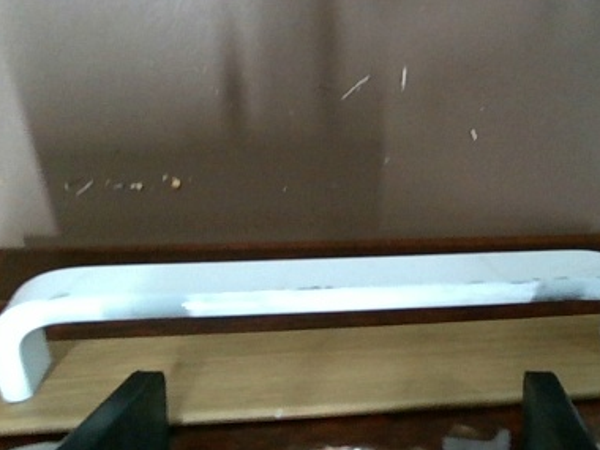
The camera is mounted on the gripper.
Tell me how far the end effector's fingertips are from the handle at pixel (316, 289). That's about 2.8 cm.
